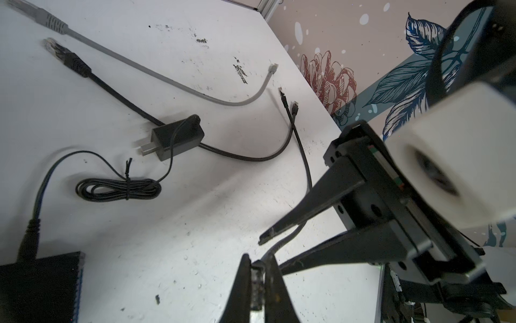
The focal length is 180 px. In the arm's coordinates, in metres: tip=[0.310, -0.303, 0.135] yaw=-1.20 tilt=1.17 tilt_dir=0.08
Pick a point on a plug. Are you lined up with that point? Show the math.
Plug: at (189, 137)
Spot straight below the gripper: (184, 278)
Offset right in the picture ≈ -0.035 m, ignoring height (the point only appears right of the landing spot because of the viewpoint)
Offset up in the picture ≈ 0.123 m
Picture right, in the arm's axes = (cos(yaw), sin(yaw)) = (cos(-1.20), sin(-1.20)) = (0.362, -0.932)
Picture up, in the arm's axes = (-sin(yaw), cos(yaw)) = (0.932, 0.362)
Move = offset right · picture right + offset up · picture up = -0.035 · (0.362, -0.932) + 0.123 · (0.932, 0.362) = (0.102, 0.077) m
New position = tip + move = (0.310, -0.303) + (0.102, 0.077) = (0.412, -0.226) m
Length of the move = √(0.102² + 0.077²) = 0.128 m
Lined up (within 0.02 m)? 0.128 ≥ 0.02, so no
